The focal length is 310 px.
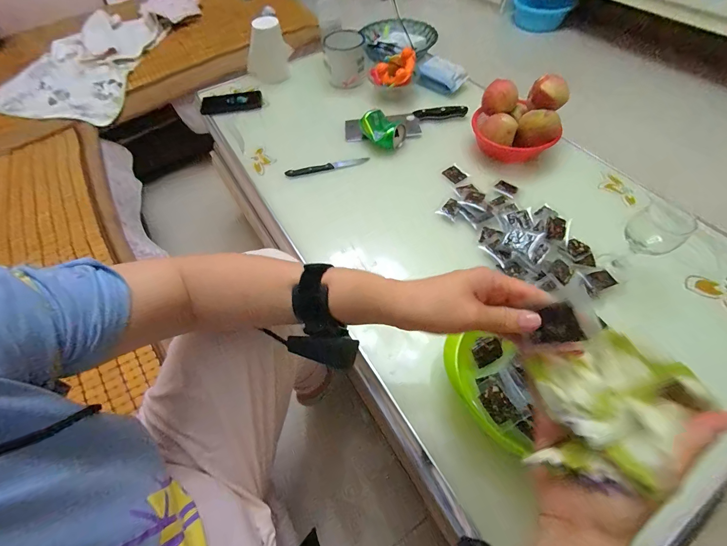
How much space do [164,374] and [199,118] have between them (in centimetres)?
121.9

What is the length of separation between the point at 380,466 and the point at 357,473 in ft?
0.205

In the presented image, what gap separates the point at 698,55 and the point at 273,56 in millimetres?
1871

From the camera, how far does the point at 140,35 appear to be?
4.365ft

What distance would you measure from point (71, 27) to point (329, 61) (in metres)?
1.577

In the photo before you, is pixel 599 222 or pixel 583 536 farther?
pixel 599 222

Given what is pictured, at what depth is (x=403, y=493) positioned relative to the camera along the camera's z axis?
76.4cm

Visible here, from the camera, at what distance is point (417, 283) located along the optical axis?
27.0cm

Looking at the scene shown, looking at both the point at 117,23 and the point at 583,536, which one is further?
the point at 117,23

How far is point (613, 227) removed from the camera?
0.620 metres

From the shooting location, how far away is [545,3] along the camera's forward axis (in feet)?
6.710

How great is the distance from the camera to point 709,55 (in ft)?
4.553

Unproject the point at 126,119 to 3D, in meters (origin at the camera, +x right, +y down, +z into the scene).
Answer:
(-0.889, -0.576, 1.180)

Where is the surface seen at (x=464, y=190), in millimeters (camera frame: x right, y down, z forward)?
(203, -166, 631)

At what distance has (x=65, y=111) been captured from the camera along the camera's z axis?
1.083 meters

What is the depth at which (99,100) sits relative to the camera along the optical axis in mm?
1098

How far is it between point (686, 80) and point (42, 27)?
3067 mm

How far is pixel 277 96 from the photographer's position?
897 mm

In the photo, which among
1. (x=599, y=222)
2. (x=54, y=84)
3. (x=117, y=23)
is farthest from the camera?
(x=117, y=23)

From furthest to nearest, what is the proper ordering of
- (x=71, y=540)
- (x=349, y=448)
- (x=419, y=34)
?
(x=419, y=34) → (x=349, y=448) → (x=71, y=540)

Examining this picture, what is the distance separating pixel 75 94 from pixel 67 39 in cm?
49.2

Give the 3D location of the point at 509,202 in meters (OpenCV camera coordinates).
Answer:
(0.288, -0.138, 0.617)
